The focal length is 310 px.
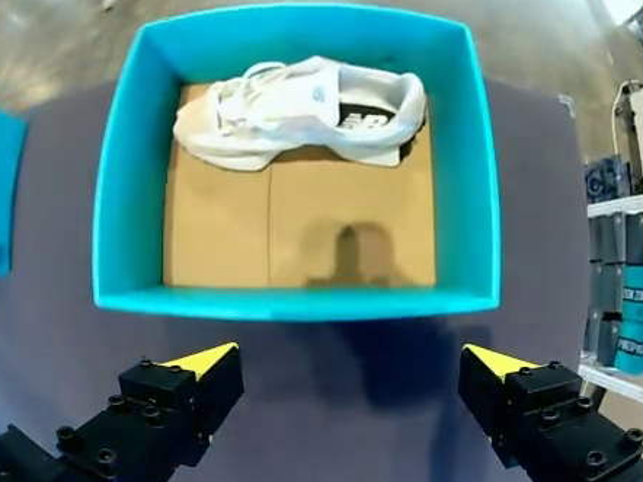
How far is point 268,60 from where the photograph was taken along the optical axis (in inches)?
13.01

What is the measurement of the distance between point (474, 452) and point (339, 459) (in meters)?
0.222

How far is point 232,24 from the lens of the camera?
0.262 metres

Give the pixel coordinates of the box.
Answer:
(304,303)

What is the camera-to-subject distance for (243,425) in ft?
1.180

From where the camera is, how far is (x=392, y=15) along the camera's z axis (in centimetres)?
24.9

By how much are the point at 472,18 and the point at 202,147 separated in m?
1.765

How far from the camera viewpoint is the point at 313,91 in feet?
0.860

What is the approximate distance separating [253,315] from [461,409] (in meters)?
0.347

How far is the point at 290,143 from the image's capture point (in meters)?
0.310

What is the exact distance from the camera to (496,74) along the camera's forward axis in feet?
3.988

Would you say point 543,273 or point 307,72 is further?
point 543,273

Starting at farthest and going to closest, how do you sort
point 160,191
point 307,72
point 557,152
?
point 557,152 → point 160,191 → point 307,72

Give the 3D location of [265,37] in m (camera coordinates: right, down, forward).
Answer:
(-0.069, -0.230, 0.289)

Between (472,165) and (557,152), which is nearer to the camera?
(472,165)

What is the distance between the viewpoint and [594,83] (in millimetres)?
1252

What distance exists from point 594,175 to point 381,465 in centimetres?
151.2

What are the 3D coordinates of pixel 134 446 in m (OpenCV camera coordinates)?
(-0.044, 0.046, 0.048)
